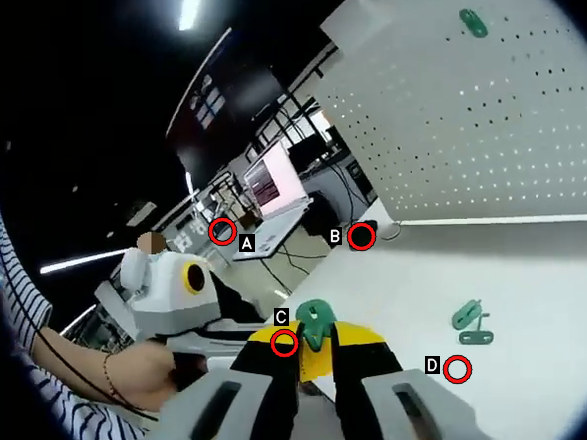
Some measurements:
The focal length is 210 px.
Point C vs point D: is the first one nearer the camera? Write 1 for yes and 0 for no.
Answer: 1
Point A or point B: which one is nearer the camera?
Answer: Of point A and point B, nearest the camera position is point B.
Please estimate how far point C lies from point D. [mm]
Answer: The Euclidean distance from point C to point D measures 219 millimeters.
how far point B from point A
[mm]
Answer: The vector from point B to point A has a length of 4378 millimeters.
